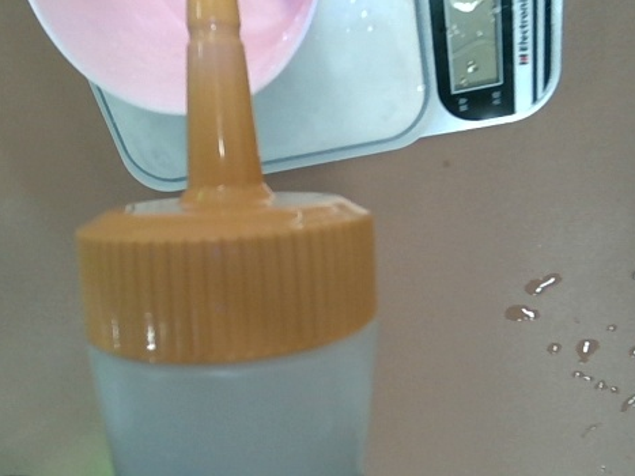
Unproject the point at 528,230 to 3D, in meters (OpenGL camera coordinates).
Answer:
(0.115, 0.004, -0.291)

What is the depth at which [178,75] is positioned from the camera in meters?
0.157

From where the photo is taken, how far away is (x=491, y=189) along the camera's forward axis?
0.281 meters

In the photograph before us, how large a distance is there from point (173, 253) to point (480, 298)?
0.275 m

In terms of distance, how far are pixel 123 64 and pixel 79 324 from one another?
259 mm

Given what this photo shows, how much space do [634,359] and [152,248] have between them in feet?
1.145

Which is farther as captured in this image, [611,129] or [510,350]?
[510,350]

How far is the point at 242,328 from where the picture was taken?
0.236ft

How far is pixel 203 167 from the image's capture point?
10.2 cm

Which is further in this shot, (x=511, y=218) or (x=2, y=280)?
(x=2, y=280)

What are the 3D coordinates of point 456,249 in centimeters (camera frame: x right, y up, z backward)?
(7.9, -0.7, -30.1)

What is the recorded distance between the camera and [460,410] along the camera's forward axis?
14.41 inches

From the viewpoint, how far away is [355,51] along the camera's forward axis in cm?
21.7

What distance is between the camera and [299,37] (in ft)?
0.613

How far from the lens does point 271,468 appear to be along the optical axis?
7.8 cm

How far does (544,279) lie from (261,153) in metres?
0.180

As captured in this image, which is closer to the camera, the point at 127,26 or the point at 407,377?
the point at 127,26

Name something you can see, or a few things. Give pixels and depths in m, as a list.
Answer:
- pink cup [125, 14]: 0.163 m
- sauce bottle [231, 449]: 0.075 m
- orange cap [227, 272]: 0.071 m
